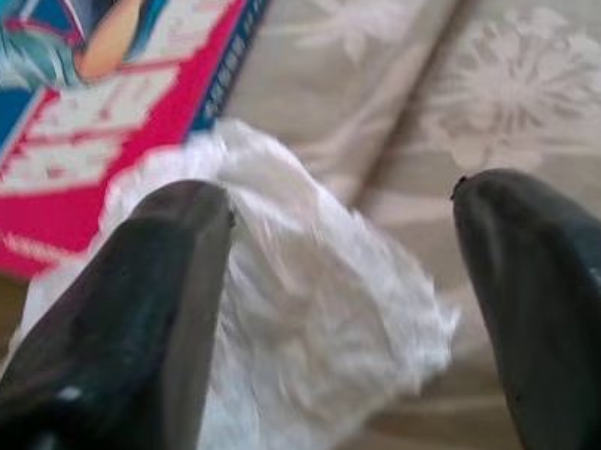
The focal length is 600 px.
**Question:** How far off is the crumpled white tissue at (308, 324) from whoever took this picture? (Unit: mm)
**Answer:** Maybe 138 mm.

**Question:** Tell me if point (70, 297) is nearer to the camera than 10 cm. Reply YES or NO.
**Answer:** YES.

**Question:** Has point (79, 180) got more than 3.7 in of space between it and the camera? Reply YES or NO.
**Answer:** YES.

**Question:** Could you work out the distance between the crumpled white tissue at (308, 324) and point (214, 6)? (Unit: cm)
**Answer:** The distance is about 11.5 cm.

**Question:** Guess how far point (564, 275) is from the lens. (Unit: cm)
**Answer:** Somewhere near 6.5 cm.

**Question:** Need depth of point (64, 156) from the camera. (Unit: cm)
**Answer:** 18.0 cm, roughly.

